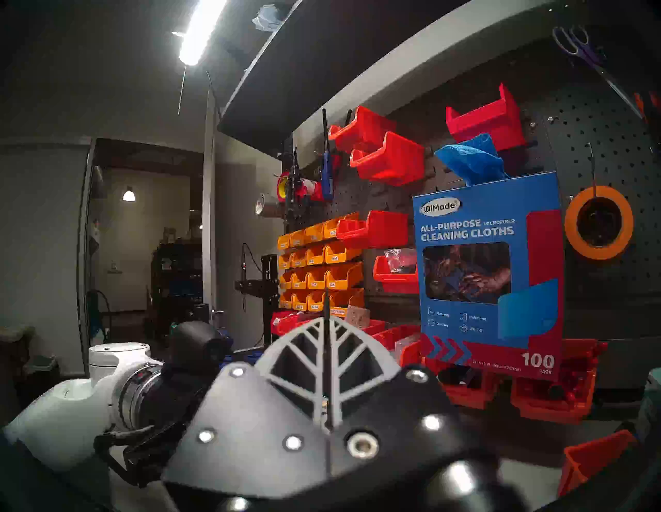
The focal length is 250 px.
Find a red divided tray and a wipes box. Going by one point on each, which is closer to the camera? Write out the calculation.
Red divided tray: at (384, 230), depth ≈ 55.2 cm
Wipes box: at (489, 240), depth ≈ 28.5 cm
Depths: 28.5 < 55.2
Closer: wipes box
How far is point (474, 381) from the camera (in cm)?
34.4
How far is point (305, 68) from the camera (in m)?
0.689
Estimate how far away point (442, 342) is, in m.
0.335
